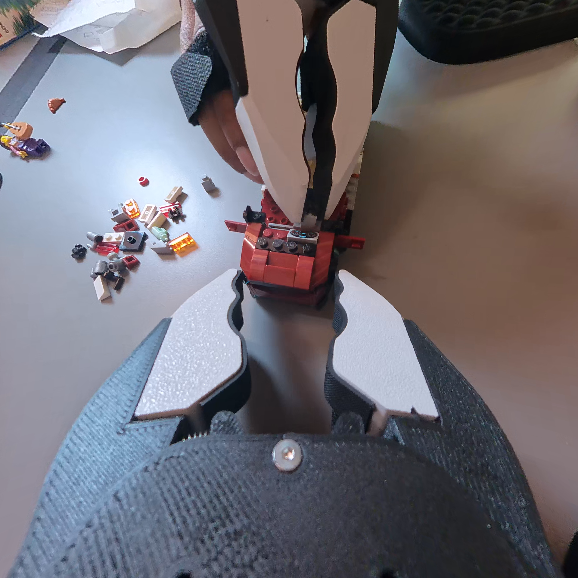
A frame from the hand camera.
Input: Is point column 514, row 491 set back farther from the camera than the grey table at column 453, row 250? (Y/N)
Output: N.
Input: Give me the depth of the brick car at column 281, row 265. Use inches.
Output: It's 5 in away.
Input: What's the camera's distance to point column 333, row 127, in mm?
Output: It's roughly 112 mm from the lens.
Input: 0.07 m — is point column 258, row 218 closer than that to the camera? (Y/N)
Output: N.
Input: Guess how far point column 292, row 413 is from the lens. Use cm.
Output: Around 13 cm.
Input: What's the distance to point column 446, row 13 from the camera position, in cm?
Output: Roughly 22 cm.
